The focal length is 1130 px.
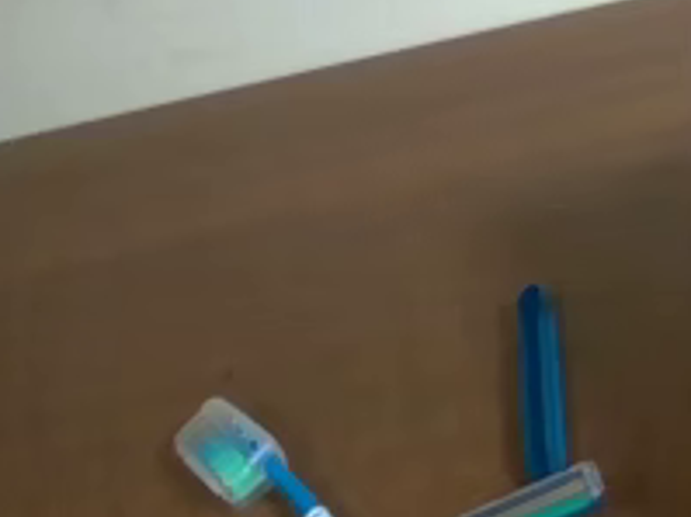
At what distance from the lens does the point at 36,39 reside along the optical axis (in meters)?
0.602

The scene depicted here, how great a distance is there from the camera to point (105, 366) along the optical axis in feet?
1.409

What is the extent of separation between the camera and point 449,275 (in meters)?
0.436

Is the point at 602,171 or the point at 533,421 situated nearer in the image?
the point at 533,421

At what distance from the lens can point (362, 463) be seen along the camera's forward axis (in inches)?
14.13

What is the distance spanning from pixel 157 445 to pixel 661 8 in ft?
1.244

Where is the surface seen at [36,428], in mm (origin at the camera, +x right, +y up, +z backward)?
(-110, -60, -405)

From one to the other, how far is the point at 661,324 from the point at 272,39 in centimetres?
30.9

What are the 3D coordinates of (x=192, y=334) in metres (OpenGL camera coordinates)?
(-0.059, -0.029, -0.436)

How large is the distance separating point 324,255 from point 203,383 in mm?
85

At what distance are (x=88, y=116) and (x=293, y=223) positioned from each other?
0.195 meters

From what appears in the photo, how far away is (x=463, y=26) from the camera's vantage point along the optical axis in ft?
2.047

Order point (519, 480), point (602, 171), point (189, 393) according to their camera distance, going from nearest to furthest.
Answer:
point (519, 480) → point (189, 393) → point (602, 171)

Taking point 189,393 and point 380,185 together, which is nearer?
point 189,393

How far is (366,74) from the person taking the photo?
606mm

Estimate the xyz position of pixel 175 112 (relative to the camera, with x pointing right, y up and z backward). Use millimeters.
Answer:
(-93, 80, -614)

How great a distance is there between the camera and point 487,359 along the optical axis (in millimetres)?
390

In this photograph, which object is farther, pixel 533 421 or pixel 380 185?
pixel 380 185

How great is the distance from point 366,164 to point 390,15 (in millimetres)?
131

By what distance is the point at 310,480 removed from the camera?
0.358 meters

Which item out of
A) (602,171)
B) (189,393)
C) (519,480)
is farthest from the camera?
(602,171)

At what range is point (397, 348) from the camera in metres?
0.403

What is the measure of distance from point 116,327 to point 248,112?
183mm
